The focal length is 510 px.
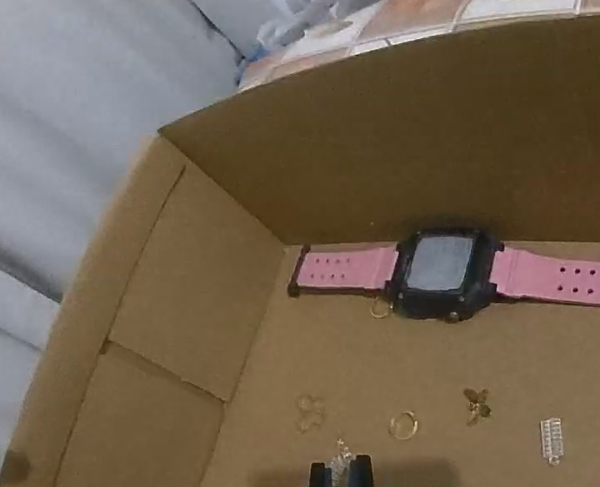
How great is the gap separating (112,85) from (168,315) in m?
1.228

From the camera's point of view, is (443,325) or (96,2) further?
(96,2)

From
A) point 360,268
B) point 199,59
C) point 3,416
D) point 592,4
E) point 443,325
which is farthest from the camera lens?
point 199,59

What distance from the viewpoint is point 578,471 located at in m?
0.153

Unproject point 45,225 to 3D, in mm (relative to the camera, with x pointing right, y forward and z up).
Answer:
(-626, 1162, 71)

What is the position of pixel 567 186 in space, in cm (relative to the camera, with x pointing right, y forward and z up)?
(10.3, 18.2, 2.7)

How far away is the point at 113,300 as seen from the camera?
8.80 inches

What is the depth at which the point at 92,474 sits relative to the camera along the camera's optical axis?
0.204 m

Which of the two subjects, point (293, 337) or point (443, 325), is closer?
point (443, 325)

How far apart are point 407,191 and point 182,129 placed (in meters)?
0.112

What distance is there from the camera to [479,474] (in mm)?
175

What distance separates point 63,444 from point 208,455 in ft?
0.289

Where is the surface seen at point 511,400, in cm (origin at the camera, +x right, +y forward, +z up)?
(8.4, 18.5, -6.0)

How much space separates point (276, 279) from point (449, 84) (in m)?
0.171

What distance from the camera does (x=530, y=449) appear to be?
16.9cm

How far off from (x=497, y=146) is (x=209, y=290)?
0.160 m

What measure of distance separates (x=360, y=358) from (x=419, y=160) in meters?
0.098

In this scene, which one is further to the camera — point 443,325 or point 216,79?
point 216,79

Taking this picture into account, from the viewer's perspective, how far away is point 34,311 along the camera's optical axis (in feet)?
3.787

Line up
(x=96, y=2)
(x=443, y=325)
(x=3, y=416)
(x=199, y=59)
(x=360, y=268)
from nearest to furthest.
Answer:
1. (x=443, y=325)
2. (x=360, y=268)
3. (x=3, y=416)
4. (x=96, y=2)
5. (x=199, y=59)

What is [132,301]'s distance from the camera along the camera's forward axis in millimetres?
231

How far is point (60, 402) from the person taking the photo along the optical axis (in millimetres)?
197

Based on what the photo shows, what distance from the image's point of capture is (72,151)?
1.207 meters
